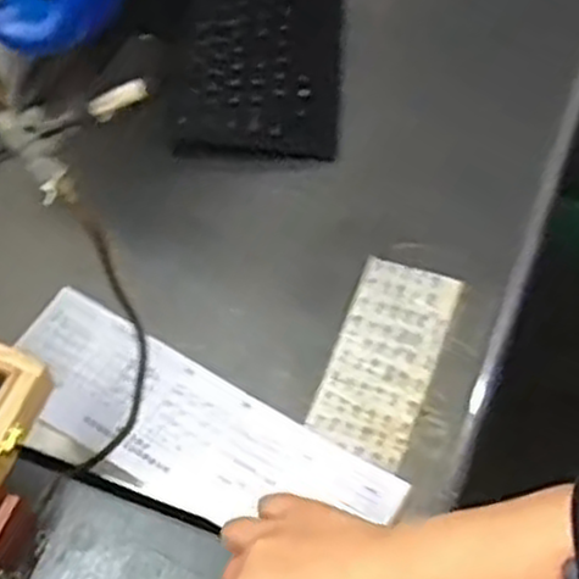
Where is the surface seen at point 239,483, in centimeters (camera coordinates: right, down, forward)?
(-3.4, 13.6, 64.2)

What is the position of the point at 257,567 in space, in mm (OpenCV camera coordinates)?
(-15, 136, 445)

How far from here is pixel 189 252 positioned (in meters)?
0.748

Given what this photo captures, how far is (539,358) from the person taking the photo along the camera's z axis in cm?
129.8

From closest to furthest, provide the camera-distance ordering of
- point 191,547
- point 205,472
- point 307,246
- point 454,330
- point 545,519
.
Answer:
point 545,519 → point 191,547 → point 205,472 → point 454,330 → point 307,246

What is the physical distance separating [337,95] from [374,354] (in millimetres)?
252

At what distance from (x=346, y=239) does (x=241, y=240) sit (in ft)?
0.287

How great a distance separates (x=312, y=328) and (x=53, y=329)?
205mm

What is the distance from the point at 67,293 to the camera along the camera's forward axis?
0.716 m

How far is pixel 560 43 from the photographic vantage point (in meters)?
1.258

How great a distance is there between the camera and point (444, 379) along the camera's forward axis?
69.0 centimetres

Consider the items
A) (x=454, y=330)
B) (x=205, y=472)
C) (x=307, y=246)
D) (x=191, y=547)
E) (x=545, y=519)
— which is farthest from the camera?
(x=307, y=246)

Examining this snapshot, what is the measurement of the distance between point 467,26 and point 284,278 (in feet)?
2.114

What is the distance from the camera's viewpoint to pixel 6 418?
0.527 metres

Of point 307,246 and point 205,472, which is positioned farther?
point 307,246

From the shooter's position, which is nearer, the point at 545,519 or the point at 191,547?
the point at 545,519

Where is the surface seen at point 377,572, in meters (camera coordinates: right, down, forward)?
(0.040, 0.128, 0.417)

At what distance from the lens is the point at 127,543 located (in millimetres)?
576

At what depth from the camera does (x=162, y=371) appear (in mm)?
687

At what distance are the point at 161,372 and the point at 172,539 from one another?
0.147 metres

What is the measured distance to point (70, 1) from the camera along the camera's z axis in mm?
354

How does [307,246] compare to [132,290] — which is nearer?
[132,290]
